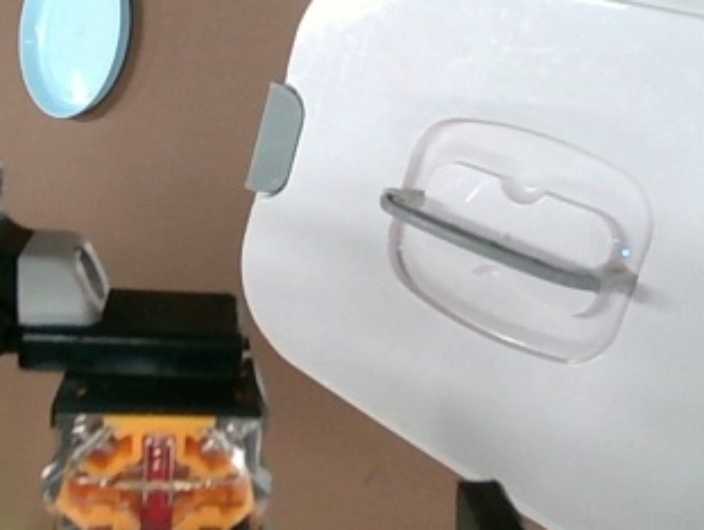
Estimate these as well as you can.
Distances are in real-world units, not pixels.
A straight line from pixel [277, 268] to pixel [601, 338] would be 188 mm long.
Pixel [306, 123] lies at roughly 487 mm from the camera.
The switch seen at [164, 483] lies at roughly 134 mm from the camera.
The distance of the switch seen at [164, 483] from pixel [666, 404] is about 292 mm.
From the lens, pixel [666, 404] is about 380 mm away.
